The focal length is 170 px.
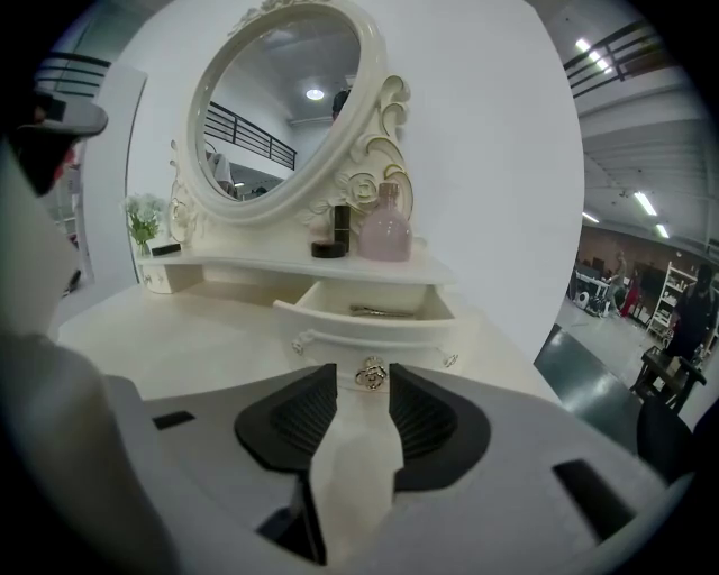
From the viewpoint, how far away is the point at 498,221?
0.274m

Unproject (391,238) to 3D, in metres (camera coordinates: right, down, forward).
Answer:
(0.039, -0.059, 0.217)

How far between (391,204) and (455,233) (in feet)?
0.495

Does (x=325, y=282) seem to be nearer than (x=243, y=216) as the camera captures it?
Yes

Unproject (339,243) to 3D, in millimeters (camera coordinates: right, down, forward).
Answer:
(-31, -56, 233)

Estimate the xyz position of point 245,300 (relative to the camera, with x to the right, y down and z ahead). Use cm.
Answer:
(-22.2, 3.3, 28.4)

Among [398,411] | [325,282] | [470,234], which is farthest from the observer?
[470,234]

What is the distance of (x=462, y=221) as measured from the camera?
278 mm

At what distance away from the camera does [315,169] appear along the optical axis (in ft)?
0.819

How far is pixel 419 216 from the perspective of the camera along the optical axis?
27.8 centimetres

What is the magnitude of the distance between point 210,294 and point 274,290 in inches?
6.04

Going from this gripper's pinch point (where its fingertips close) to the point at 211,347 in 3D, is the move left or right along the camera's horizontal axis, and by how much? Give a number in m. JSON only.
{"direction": "left", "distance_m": 0.192}

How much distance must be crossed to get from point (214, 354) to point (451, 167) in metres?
0.459

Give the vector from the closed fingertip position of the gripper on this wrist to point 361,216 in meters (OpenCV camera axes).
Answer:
(0.006, -0.164, 0.162)

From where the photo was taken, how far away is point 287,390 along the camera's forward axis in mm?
70

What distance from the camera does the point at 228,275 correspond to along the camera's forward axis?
34.6 cm

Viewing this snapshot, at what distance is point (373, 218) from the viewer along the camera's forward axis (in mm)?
227

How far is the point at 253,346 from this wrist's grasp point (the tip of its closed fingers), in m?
0.155

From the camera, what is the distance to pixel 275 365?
0.539 feet

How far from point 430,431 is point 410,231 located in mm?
215

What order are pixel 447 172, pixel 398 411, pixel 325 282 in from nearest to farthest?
pixel 398 411, pixel 325 282, pixel 447 172

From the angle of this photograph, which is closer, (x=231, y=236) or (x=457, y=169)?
(x=457, y=169)

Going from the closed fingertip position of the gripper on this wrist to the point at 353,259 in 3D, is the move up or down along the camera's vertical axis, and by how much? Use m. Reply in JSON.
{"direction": "up", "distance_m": 0.084}

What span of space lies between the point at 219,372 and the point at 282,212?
27.3 cm

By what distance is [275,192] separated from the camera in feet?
0.880

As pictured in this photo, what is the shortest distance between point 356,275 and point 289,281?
0.199 m

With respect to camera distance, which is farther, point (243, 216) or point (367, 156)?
point (243, 216)
